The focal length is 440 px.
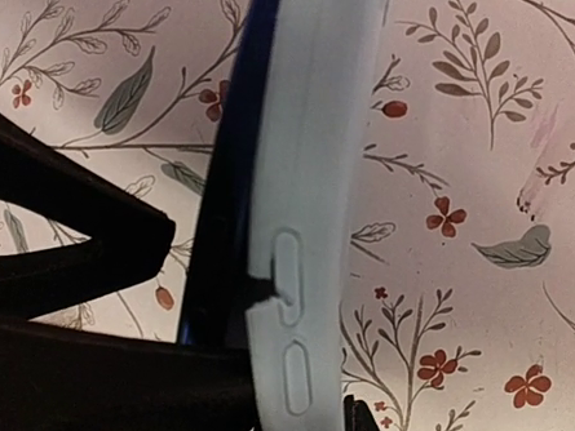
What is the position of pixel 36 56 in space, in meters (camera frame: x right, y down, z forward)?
(-0.104, -0.064, 0.153)

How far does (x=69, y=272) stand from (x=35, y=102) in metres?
0.106

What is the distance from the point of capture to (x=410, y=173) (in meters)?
0.136

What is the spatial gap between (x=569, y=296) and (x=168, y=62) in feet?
0.531

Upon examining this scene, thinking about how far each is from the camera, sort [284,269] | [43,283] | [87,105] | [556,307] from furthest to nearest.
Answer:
[87,105] → [556,307] → [43,283] → [284,269]

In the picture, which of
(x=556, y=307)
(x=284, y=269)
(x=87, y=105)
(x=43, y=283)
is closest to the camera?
(x=284, y=269)

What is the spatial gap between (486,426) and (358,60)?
0.451 feet

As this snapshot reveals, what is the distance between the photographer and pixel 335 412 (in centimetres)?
5.7

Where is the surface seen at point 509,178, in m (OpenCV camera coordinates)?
(0.073, -0.012, 0.132)

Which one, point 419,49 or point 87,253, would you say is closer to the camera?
point 87,253

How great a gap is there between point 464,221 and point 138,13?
0.452 ft

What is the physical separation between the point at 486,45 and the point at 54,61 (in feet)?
0.533

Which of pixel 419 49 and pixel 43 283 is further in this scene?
pixel 419 49

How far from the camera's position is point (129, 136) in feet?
0.481

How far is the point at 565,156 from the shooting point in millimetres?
129

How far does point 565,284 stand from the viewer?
0.129 meters

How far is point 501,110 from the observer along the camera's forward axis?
132 millimetres

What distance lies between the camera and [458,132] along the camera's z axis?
0.134m

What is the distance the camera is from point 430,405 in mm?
133

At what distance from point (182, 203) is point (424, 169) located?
7.9 cm

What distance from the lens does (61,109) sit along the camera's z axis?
151mm

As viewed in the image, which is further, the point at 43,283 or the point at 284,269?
the point at 43,283

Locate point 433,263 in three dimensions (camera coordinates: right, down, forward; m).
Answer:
(0.046, 0.016, 0.134)
